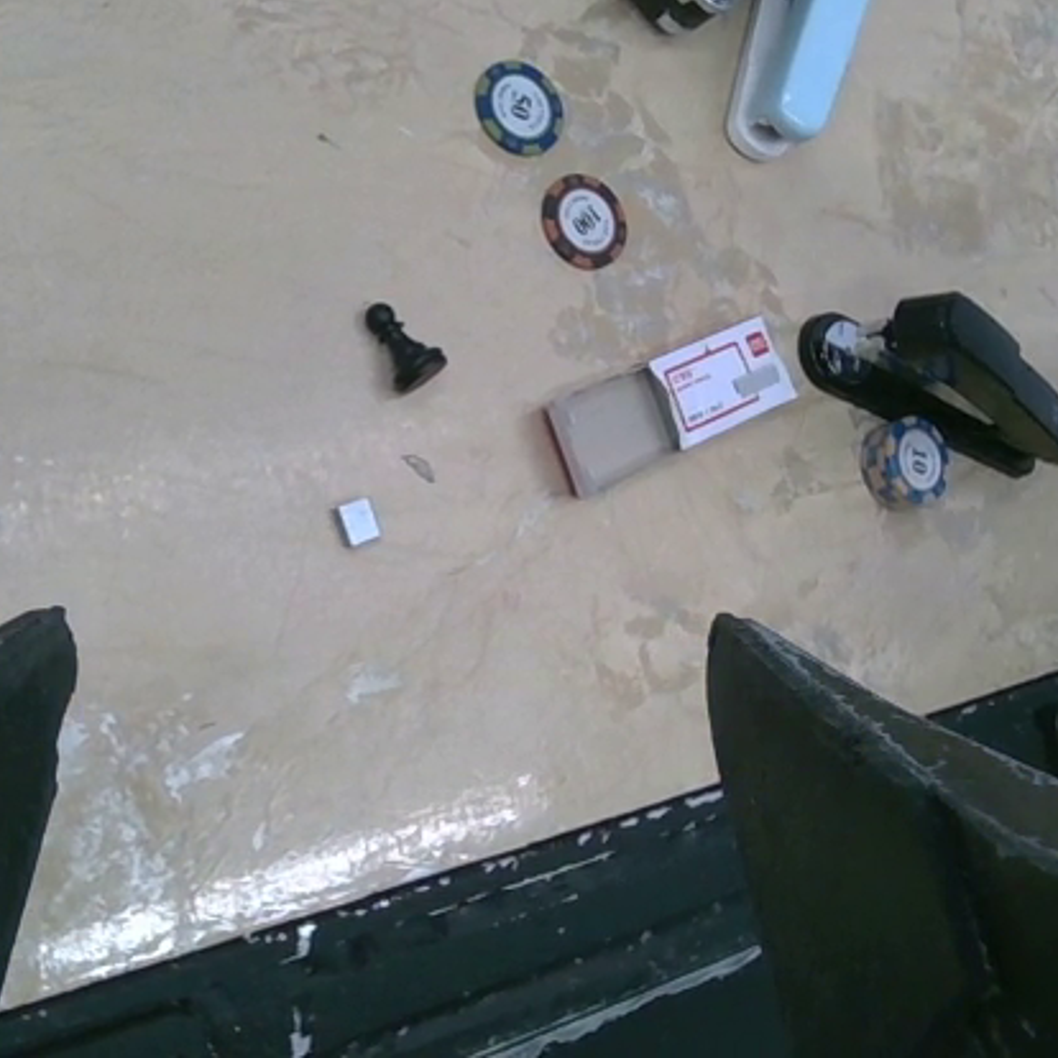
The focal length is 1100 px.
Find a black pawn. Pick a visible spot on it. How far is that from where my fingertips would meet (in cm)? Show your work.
Where the fingertips would meet: at (389, 635), depth ≈ 14.8 cm
Black pawn: at (420, 361), depth ≈ 38.8 cm
Forward = object depth − fingertip depth = 38.8 − 14.8 = 24.0 cm
Right of the fingertips ≈ -0.2 cm
Down from the fingertips ≈ -5.7 cm
Total distance = √(forward² + right² + down²) = √(24.0² + (-0.2)² + (-5.7)²) = 24.7 cm
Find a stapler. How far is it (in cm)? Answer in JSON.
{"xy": [931, 366], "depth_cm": 47.1}
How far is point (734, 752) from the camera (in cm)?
13.3
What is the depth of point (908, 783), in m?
0.088
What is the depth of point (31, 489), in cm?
33.8
